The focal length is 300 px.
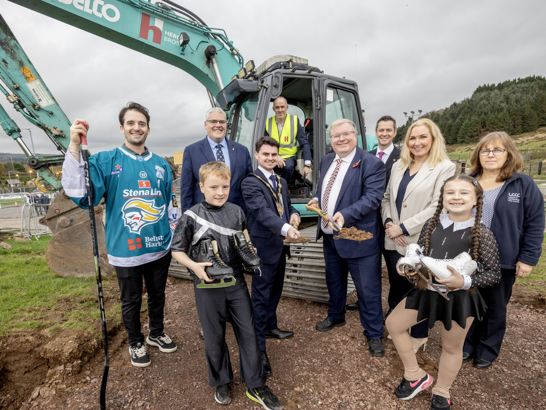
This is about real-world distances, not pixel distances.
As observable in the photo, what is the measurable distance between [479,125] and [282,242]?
3090 inches

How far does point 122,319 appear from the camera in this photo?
3.43m

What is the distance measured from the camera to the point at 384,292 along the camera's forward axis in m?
4.43

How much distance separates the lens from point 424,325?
104 inches

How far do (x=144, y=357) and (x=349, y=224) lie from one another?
225 centimetres

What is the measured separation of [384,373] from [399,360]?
0.90 ft

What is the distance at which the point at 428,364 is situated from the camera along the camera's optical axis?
107 inches

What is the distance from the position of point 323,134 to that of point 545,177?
3917 cm

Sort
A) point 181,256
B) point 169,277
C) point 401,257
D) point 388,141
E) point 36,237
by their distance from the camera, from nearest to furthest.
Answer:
point 181,256
point 401,257
point 388,141
point 169,277
point 36,237

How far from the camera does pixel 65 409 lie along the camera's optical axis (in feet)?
7.11

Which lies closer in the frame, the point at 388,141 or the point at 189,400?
the point at 189,400

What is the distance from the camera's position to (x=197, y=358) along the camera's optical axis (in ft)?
9.15

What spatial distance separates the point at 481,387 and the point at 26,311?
4.77 metres

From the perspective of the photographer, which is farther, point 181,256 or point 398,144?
point 398,144

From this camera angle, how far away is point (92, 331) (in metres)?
3.05

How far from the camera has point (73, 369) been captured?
258 cm

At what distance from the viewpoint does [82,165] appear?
2.22m

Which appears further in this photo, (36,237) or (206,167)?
(36,237)

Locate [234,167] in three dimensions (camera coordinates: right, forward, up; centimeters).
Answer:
(-40, 301, 38)

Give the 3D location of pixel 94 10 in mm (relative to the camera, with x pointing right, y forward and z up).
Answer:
(-2748, 4510, 2970)

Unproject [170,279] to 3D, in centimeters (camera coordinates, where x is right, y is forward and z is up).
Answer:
(-170, 481, -123)

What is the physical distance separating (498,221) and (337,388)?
1.87 m

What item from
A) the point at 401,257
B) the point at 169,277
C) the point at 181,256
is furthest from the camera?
the point at 169,277
